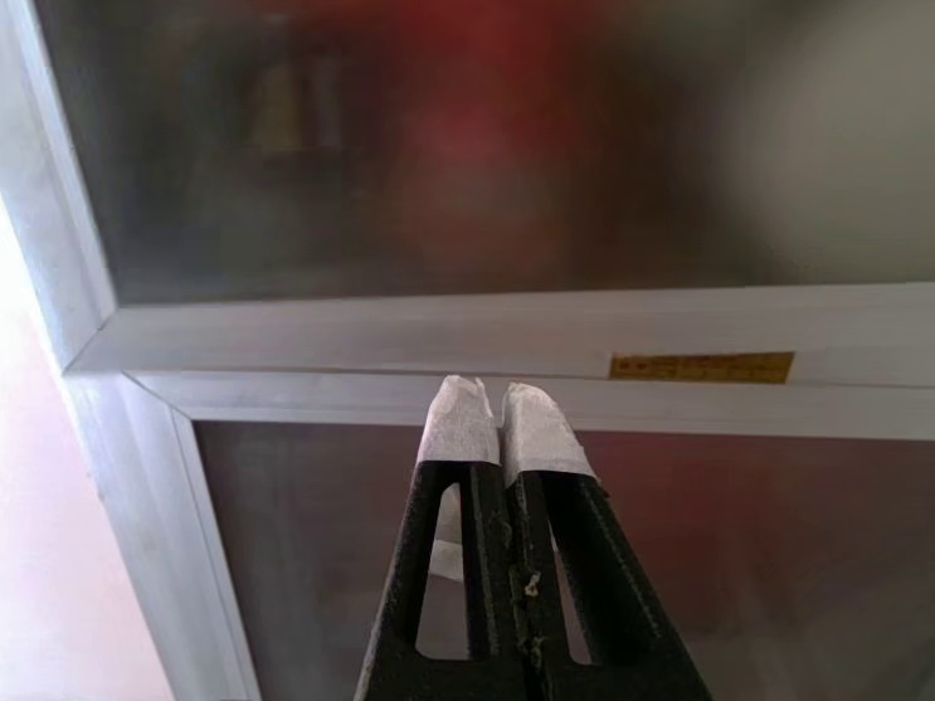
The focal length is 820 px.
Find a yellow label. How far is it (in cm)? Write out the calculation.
Location: (671, 368)
Edge pixels: (610, 368), (789, 368)
Span in pixels = 789 - 610 = 179 px
Real span ≈ 8.5 cm
Distance = focal length × real span / span in pixels = 820 × 8.5 / 179 = 38.9 cm
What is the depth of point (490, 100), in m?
0.326
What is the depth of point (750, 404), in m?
0.402
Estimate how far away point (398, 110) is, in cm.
33.2
